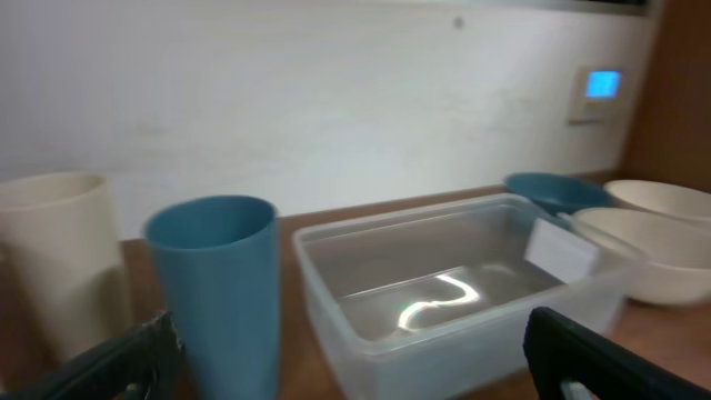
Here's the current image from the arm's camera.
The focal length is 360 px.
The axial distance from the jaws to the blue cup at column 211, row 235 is 18.1 cm.
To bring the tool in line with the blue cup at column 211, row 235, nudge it left.
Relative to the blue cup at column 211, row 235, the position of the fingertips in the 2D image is lower.
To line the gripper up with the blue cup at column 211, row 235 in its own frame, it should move 11.8 cm left and 8.3 cm down.
